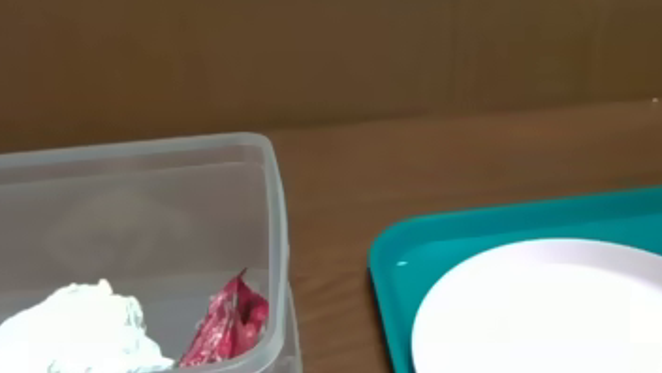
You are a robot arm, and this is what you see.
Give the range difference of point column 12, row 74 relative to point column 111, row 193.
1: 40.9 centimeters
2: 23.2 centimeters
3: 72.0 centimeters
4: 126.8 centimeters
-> 2
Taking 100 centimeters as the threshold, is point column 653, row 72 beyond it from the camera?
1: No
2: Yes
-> 1
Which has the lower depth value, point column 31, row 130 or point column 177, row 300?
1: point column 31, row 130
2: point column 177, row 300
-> 2
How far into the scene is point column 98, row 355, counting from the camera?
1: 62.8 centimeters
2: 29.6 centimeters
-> 2
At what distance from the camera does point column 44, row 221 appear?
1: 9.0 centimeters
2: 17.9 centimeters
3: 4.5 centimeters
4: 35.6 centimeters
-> 4
